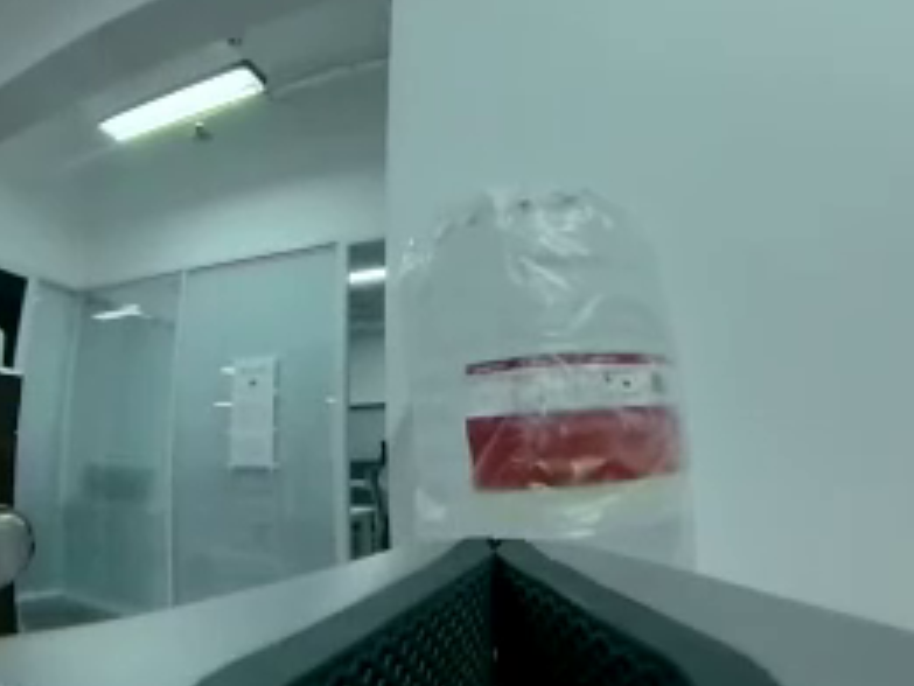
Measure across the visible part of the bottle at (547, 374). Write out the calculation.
Real size: about 22.6 cm
Endpoints: (404, 374), (674, 374)
Size in the image = 674 - 404 = 270 px
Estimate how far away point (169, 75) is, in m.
2.638
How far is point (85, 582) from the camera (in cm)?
265.7
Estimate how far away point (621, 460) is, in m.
0.366
